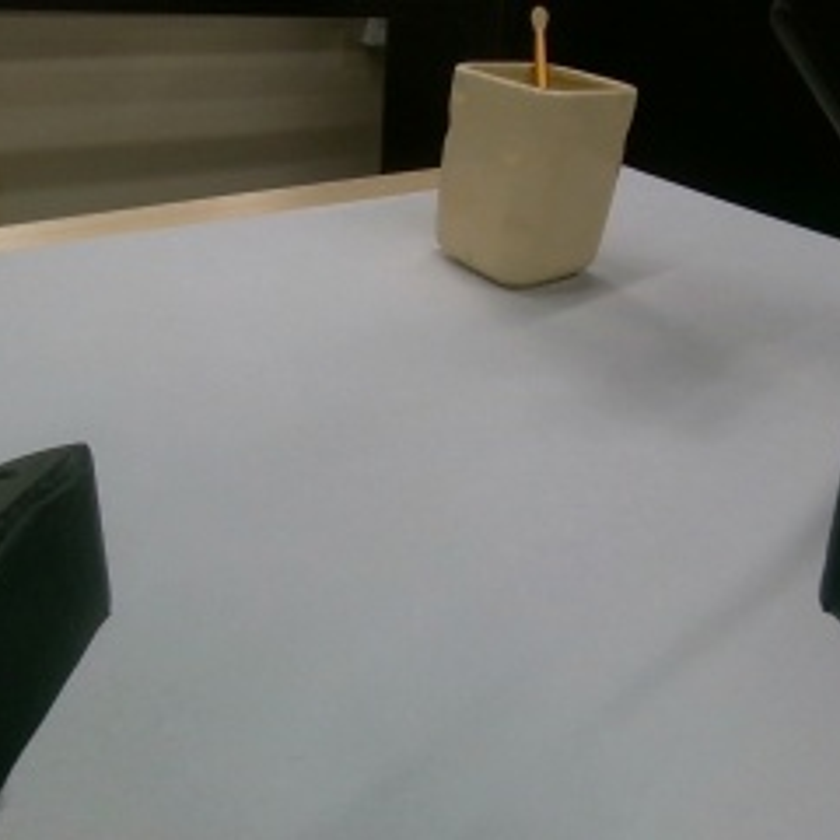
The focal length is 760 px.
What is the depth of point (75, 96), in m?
1.381
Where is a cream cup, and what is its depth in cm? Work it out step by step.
Location: (533, 169)
Opposite edges: (512, 286), (545, 89)
Span in the image = sqrt((545 - 512)^2 + (286 - 89)^2) = 200 px
Actual span ≈ 10.5 cm
Depth = focal length * actual span / span in the image = 760 * 10.5 / 200 = 39.9 cm
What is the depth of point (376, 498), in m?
0.272
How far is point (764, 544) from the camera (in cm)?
27.1
